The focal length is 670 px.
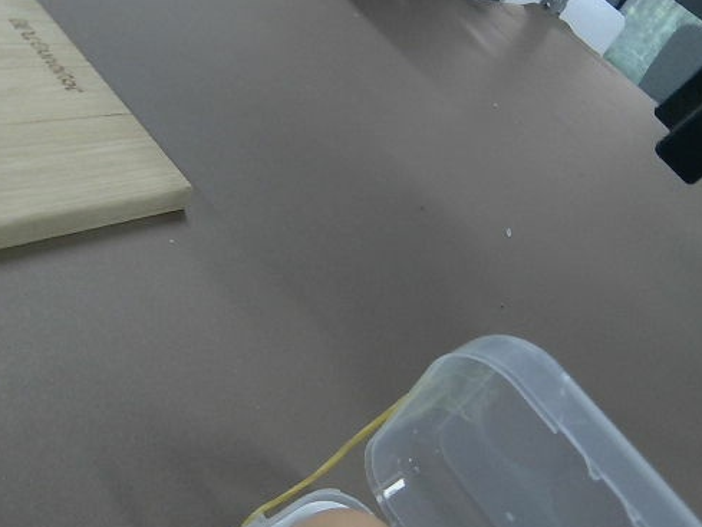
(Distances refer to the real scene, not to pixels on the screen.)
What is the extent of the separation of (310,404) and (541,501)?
0.434ft

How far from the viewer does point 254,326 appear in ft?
1.110

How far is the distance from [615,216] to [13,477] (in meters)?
0.596

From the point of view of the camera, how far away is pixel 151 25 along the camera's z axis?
49.9 cm

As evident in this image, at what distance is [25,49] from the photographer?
1.240 ft

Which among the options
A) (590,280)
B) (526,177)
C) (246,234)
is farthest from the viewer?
(526,177)

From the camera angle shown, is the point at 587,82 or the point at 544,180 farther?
the point at 587,82

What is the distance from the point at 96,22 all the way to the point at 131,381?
0.979 ft

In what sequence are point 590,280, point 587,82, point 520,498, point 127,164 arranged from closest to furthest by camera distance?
point 520,498, point 127,164, point 590,280, point 587,82

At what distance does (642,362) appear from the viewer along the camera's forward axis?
0.497m

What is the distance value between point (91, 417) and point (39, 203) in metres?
0.105

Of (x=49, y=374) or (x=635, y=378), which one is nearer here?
(x=49, y=374)

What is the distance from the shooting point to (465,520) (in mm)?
248

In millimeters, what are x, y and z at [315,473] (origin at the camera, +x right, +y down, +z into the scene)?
(-15, 87, 278)

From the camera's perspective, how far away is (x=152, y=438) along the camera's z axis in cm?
27.0

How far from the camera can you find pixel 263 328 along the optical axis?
0.340 m

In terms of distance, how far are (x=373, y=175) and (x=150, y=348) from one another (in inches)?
9.92

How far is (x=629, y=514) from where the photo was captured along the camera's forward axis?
0.553ft

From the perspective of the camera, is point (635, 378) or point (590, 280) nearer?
point (635, 378)

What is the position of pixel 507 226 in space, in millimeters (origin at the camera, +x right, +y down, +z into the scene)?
(128, -31, 547)

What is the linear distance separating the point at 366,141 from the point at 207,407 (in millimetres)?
300

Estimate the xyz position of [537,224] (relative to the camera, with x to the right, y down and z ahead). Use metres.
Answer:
(0.161, -0.033, 0.575)

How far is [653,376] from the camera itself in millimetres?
491
